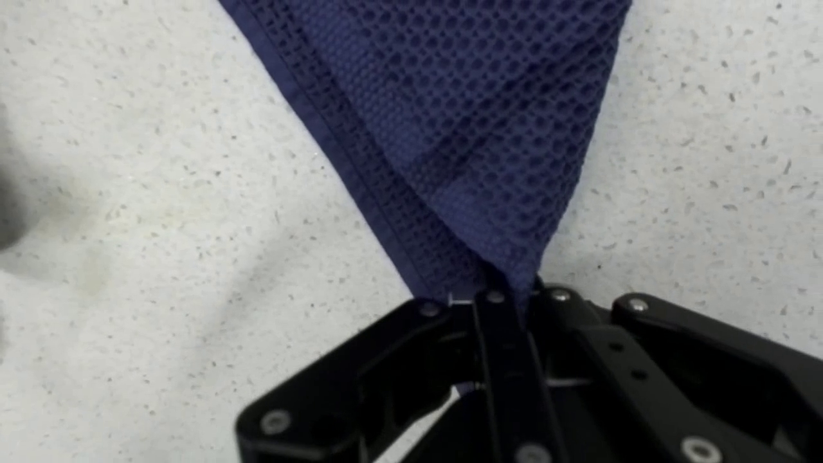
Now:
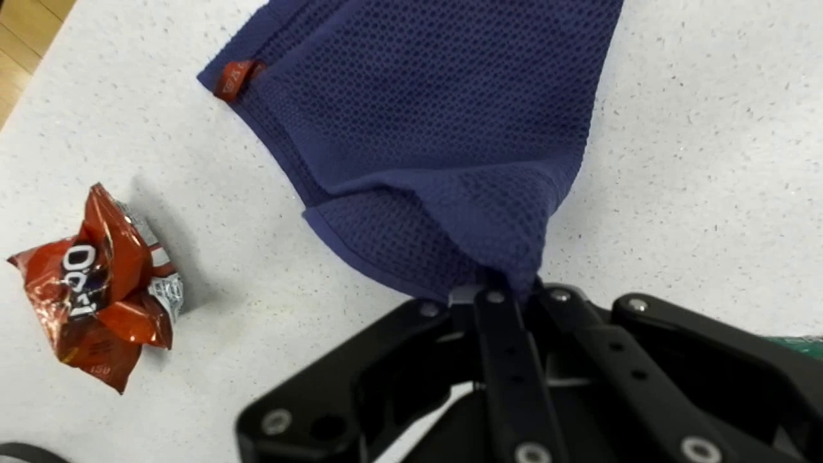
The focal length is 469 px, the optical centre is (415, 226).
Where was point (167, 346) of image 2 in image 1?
out of view
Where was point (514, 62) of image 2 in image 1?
out of view
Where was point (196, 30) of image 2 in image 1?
out of view
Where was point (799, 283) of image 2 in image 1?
out of view
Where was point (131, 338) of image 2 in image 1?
out of view
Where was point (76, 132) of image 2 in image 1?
out of view
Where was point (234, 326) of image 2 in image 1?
[92, 265]
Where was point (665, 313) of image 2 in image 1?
on the gripper
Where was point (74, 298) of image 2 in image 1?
out of view
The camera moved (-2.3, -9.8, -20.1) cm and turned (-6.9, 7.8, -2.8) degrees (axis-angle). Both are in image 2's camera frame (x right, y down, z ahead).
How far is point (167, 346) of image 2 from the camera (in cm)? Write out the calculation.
Same point in image 1: out of view, so can't triangulate
Depth ≈ 31.1 cm
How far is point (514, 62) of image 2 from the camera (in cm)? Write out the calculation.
Same point in image 1: out of view, so can't triangulate
Depth ≈ 26.5 cm
